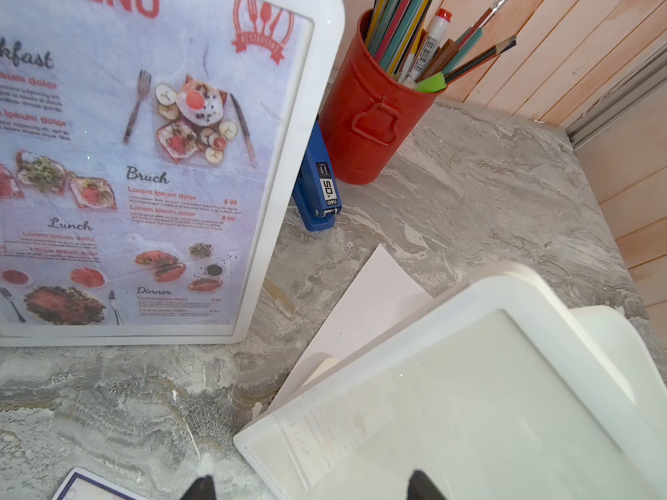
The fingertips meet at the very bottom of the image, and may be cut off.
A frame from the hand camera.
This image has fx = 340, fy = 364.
left or right to line up w/ the special menu sheet @ (77, 116)? left
For the red pencil cup, give the up-or-down offset from the gripper's boresight in the wrist image. Round it. 9cm up
Estimate the sideways and vertical offset of the white menu holder @ (484, 397) from the gripper's line of sight. Round it. 6cm to the right / 1cm up
The white menu holder @ (484, 397) is how far from the camera? Round it. 12cm
In which lateral direction, left or right, does the red pencil cup sit relative to the gripper? right
Along the gripper's pointing direction, would the special menu sheet @ (77, 116) lie beyond a 20cm advance? nope
how far in front of the tool tip is the red pencil cup, along the approach
Round it. 26cm
wrist view, fingers at the special menu sheet @ (77, 116), up or down? up
